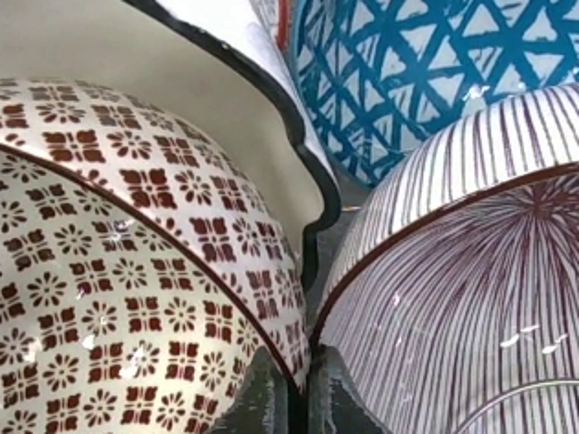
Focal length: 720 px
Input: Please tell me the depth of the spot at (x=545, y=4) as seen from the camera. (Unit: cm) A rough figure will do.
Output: 22 cm
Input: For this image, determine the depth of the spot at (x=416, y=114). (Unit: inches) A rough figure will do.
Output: 9 in
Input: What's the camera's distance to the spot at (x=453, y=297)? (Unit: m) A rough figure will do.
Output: 0.19 m
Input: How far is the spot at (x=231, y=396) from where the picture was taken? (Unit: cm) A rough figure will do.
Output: 18 cm
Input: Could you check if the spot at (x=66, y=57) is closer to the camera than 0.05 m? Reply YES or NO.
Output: NO
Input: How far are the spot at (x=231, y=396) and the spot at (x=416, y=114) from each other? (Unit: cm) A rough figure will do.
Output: 11 cm
